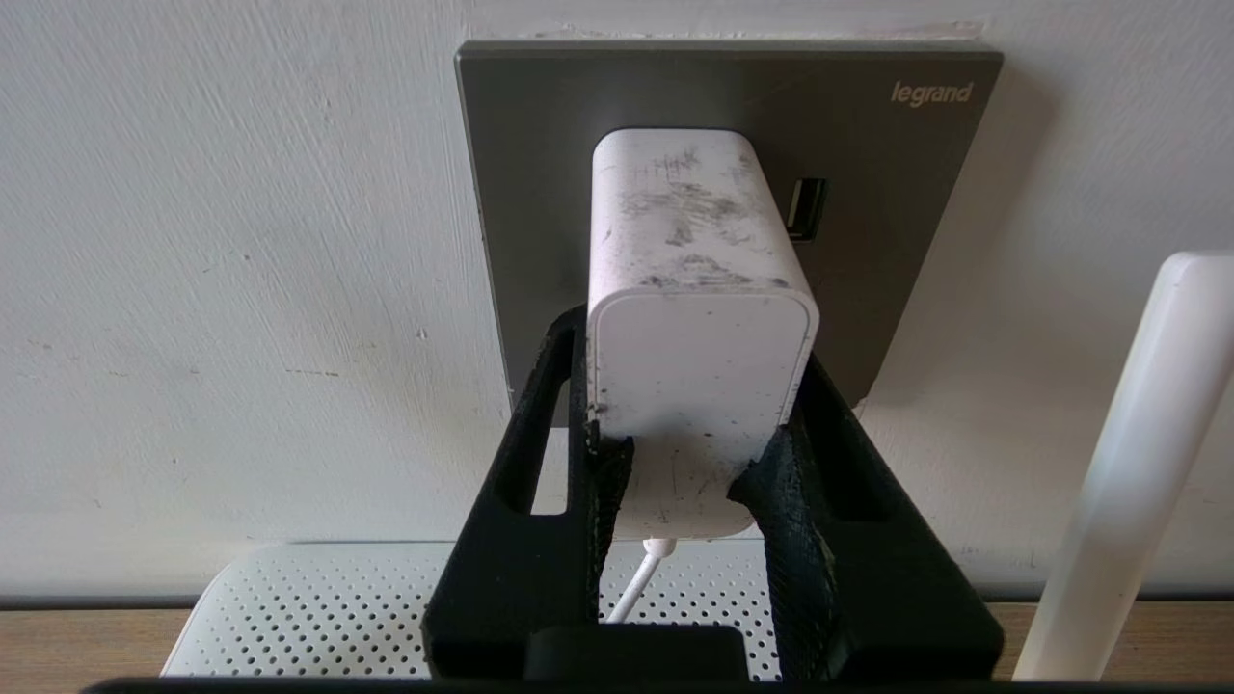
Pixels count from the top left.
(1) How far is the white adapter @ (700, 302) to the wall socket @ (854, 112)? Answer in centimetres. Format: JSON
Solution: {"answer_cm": 4.9}
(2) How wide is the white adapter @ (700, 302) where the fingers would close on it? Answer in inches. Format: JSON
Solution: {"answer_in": 1.2}
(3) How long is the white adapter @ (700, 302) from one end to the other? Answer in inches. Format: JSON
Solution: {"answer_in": 2.8}
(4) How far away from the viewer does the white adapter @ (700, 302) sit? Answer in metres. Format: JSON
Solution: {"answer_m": 0.081}
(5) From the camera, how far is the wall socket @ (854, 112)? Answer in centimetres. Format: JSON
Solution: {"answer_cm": 10.4}
